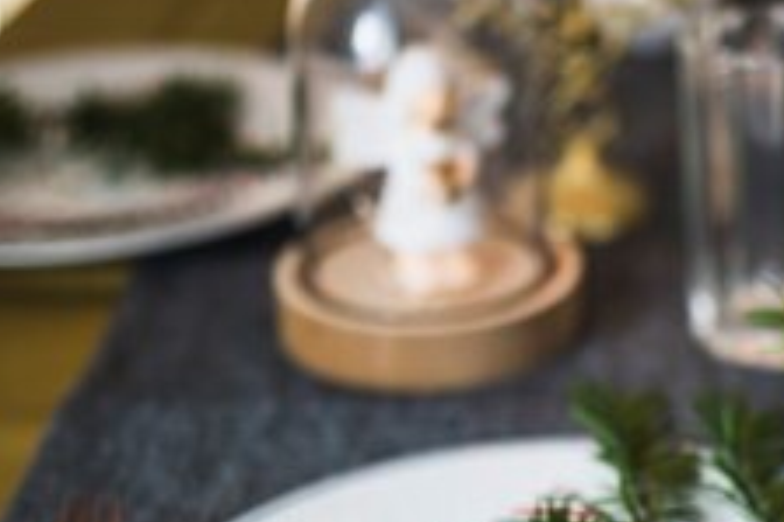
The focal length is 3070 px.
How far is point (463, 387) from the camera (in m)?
1.104
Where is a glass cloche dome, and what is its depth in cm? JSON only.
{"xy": [418, 159], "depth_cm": 113.0}
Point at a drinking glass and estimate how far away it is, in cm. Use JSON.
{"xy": [764, 169], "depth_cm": 115.6}
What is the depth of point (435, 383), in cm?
110.0
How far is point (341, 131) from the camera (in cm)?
119.6
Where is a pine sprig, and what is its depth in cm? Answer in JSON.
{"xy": [771, 457], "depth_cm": 99.4}
